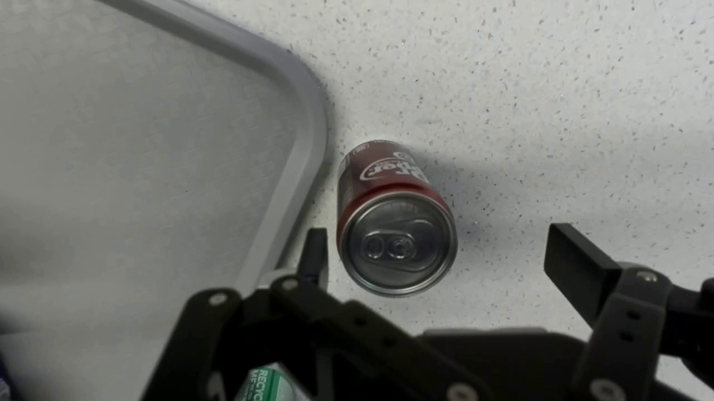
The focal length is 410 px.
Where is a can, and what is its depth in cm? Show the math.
Location: (395, 219)
Edge pixels: (337, 218), (453, 218)
Size in the image = 453 - 337 = 116 px
True size ≈ 5.2 cm
Distance from the camera = focal length · true size / size in the image = 410 · 5.2 / 116 = 18.4 cm
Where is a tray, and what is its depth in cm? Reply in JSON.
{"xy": [164, 138], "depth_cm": 26.2}
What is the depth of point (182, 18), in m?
0.23
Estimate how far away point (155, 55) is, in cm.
24.5
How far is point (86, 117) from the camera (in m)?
0.26
